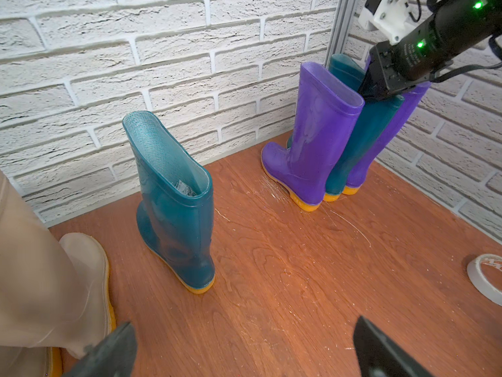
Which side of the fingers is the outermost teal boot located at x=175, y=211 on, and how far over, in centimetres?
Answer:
7.9 cm left
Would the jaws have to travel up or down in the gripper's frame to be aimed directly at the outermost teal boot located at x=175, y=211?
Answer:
down
